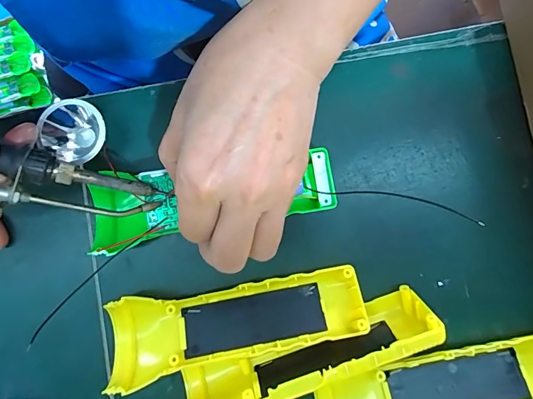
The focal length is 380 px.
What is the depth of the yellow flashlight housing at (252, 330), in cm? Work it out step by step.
Opposite edges: (114, 347), (364, 302)
True size ≈ 16.2 cm
Size in pixels = √((364 − 114)² + (347 − 302)²) = 254 px
Depth = focal length × true size ÷ size in pixels = 380 × 16.2 ÷ 254 = 24.2 cm
